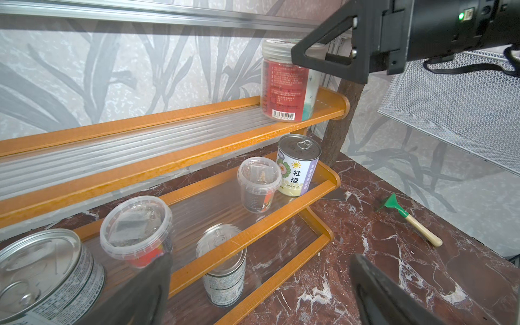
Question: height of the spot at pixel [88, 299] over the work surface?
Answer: 170 mm

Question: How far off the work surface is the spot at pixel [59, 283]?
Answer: 212 mm

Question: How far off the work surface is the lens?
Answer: 407 mm

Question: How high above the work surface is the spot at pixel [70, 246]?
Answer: 213 mm

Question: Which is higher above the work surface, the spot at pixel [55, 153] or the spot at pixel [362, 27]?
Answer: the spot at pixel [362, 27]

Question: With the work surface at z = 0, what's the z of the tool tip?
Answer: 309 mm

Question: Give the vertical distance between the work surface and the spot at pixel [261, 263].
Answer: 0 mm

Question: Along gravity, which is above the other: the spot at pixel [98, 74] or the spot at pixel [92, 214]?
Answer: the spot at pixel [98, 74]

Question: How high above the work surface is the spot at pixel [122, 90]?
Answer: 241 mm

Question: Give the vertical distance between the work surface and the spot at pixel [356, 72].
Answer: 373 mm

